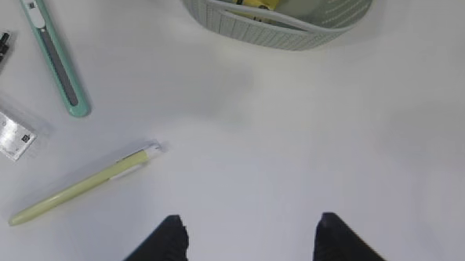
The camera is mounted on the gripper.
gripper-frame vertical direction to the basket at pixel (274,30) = up
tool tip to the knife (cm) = 27.6
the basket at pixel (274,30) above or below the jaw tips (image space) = above
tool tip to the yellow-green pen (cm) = 23.2
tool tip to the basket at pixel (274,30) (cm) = 19.5
